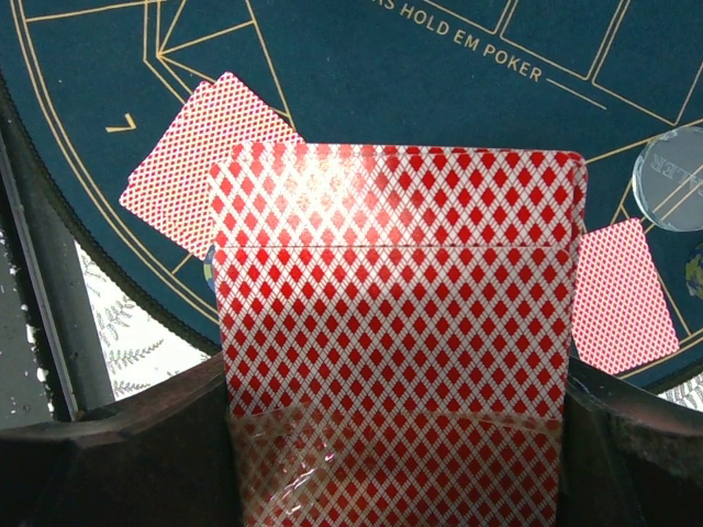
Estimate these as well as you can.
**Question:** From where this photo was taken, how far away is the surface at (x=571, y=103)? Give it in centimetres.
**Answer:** 27.8 cm

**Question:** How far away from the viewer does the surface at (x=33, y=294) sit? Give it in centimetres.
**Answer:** 30.3 cm

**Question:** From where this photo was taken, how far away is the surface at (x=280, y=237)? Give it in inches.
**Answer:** 3.4 in

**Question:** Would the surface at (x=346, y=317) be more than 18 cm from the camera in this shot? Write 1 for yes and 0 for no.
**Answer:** 0

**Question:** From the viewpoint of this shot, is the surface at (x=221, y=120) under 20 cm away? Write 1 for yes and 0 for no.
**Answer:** 0

